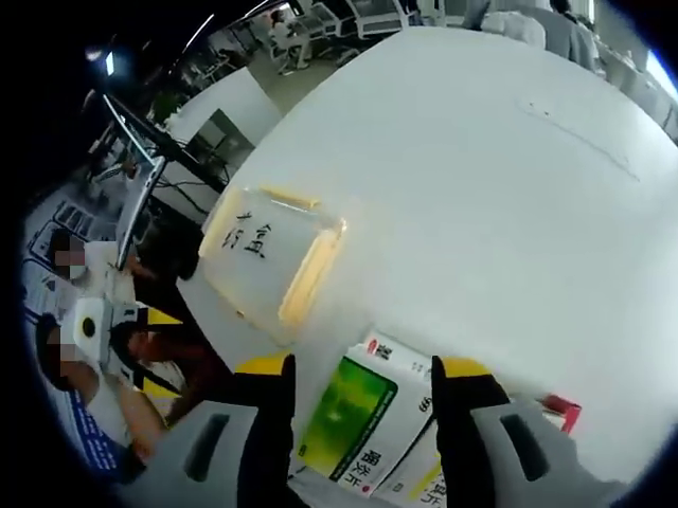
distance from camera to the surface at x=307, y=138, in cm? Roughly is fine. 35
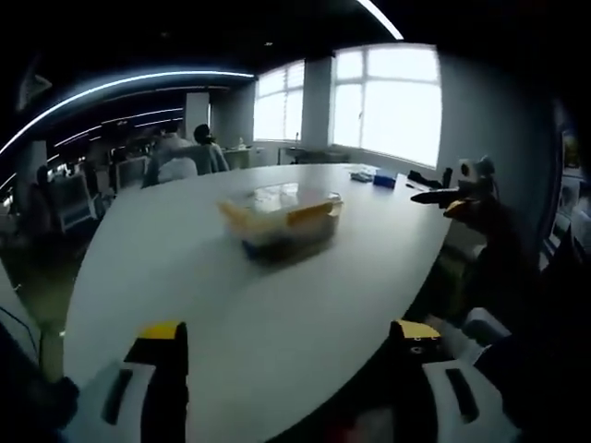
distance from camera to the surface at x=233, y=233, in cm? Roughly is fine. 44
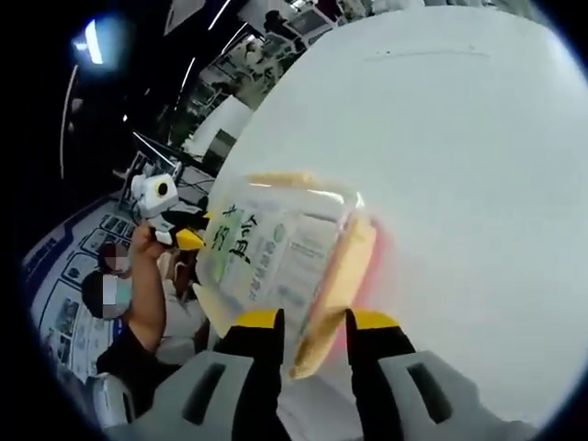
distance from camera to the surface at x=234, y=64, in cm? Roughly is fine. 290
